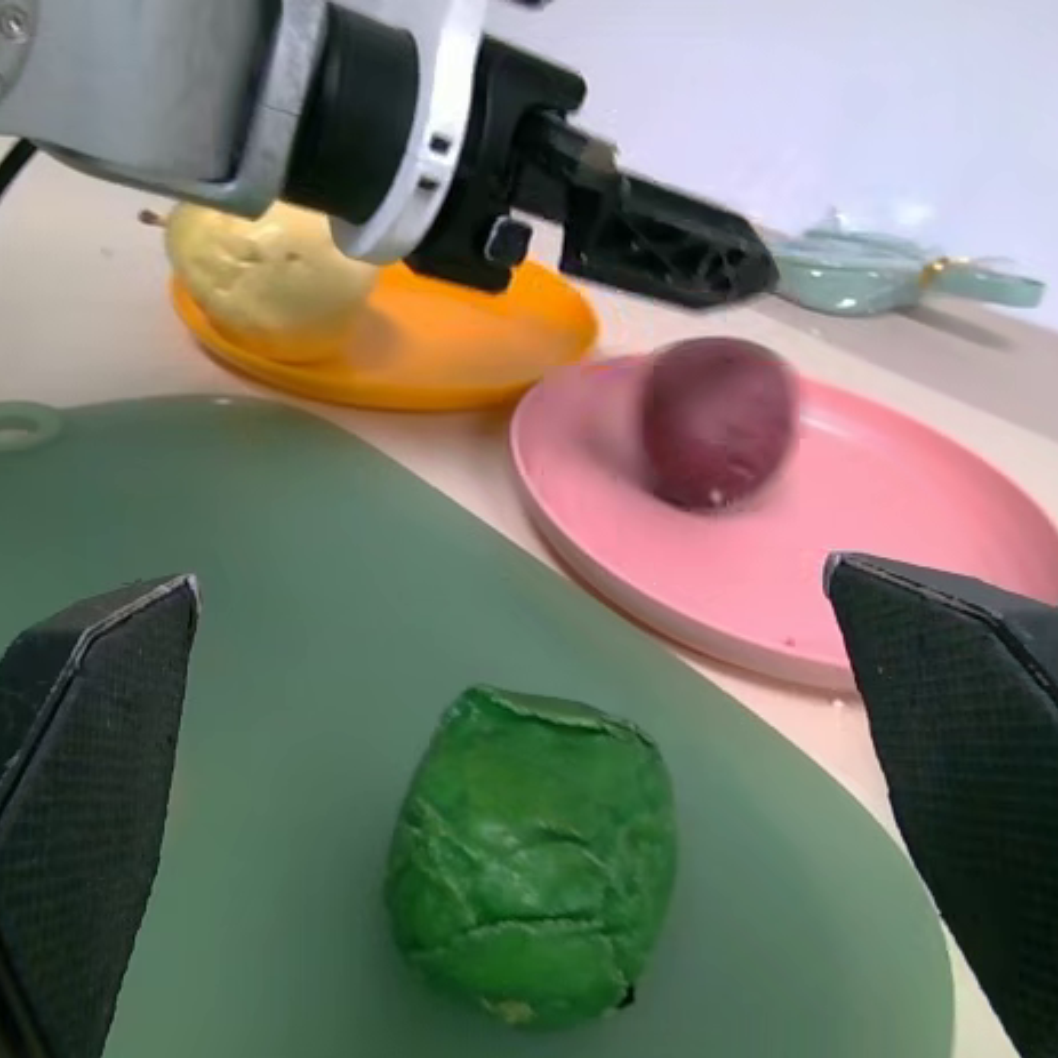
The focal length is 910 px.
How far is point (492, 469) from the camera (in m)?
0.341
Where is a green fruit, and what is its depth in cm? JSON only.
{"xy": [529, 851], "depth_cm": 15.1}
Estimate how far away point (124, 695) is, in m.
0.078
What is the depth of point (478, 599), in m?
0.273
